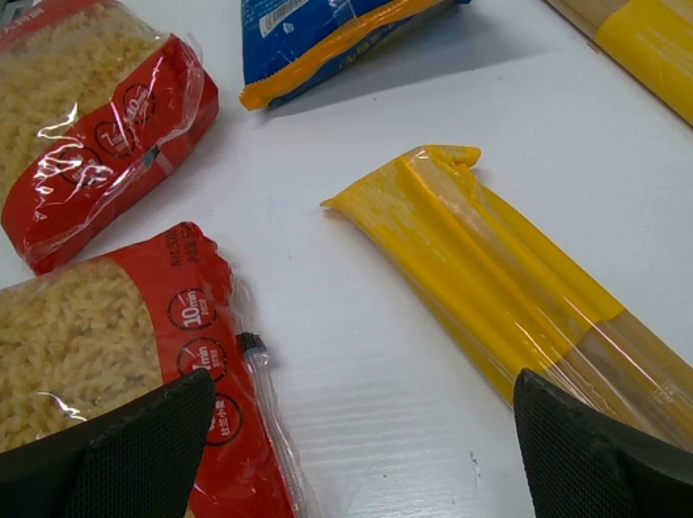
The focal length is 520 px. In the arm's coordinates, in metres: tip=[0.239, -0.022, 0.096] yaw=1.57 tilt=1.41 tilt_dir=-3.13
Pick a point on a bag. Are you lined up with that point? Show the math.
Bag: pixel (85, 103)
Going straight down, the gripper lands at: (386, 460)
Offset right in the image ≈ -0.168 m
Offset up in the image ≈ 0.191 m
Image right, in the arm's axes = (cos(yaw), sin(yaw)) = (cos(1.57), sin(1.57)) = (0.001, 1.000)
Image up, in the arm's axes = (-sin(yaw), cos(yaw)) = (-1.000, 0.001)
Move = offset right * image right + offset up * image up = -0.168 * (0.001, 1.000) + 0.191 * (-1.000, 0.001) = (-0.191, -0.168) m
Target = tip + move = (0.239, -0.022) + (-0.191, -0.168) = (0.048, -0.190) m
Distance to move = sqrt((-0.191)^2 + (-0.168)^2) = 0.254 m
Lined up (within 0.02 m)? 0.254 >= 0.02, so no
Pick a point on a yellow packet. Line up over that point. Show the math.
Yellow packet: pixel (510, 297)
Going straight down, the gripper lands at: (386, 460)
Offset right in the image ≈ 0.057 m
Offset up in the image ≈ 0.061 m
Image right, in the arm's axes = (cos(yaw), sin(yaw)) = (cos(1.57), sin(1.57)) = (0.001, 1.000)
Image up, in the arm's axes = (-sin(yaw), cos(yaw)) = (-1.000, 0.001)
Move = offset right * image right + offset up * image up = 0.057 * (0.001, 1.000) + 0.061 * (-1.000, 0.001) = (-0.061, 0.057) m
Target = tip + move = (0.239, -0.022) + (-0.061, 0.057) = (0.178, 0.035) m
Distance to move = sqrt((-0.061)^2 + 0.057^2) = 0.083 m
Lined up already (within 0.02 m)? 0.083 >= 0.02, so no
